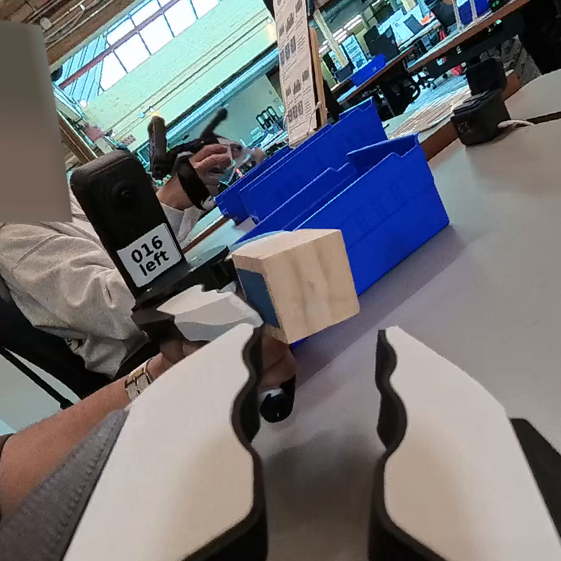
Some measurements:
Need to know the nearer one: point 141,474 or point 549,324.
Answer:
point 141,474
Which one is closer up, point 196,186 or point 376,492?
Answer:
point 376,492
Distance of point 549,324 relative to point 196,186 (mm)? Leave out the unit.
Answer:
792
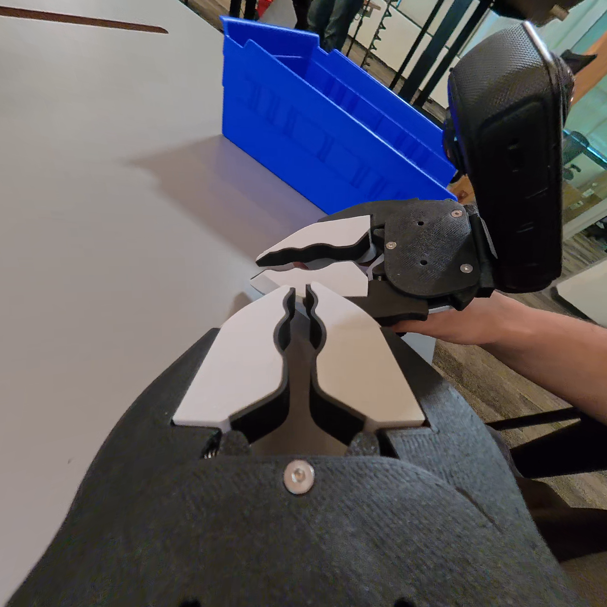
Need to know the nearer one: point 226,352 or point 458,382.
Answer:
point 226,352
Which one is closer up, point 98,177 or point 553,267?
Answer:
point 553,267
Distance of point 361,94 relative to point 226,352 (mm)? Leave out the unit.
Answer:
464
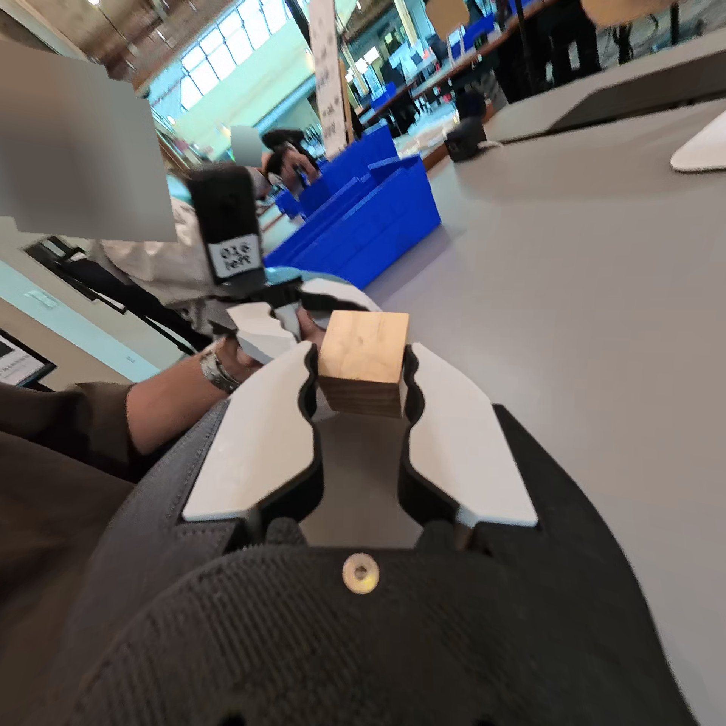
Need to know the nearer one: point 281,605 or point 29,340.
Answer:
point 281,605
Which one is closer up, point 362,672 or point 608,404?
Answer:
point 362,672
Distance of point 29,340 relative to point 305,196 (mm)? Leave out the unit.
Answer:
3503
